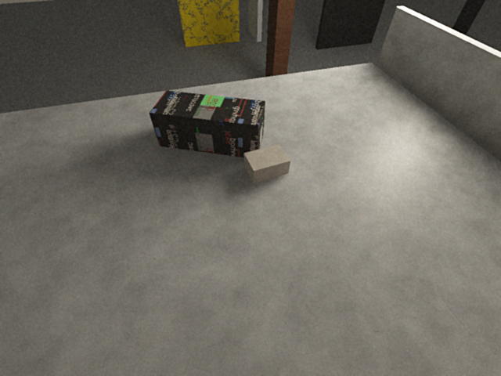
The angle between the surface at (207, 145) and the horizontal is 90°.
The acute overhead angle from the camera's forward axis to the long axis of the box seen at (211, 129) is 80°.
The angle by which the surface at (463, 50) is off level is 90°.
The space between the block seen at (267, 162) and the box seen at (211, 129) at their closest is 8 millimetres.
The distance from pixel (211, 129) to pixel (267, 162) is 127 millimetres.
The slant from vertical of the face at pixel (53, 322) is 90°.
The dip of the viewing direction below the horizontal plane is 49°.
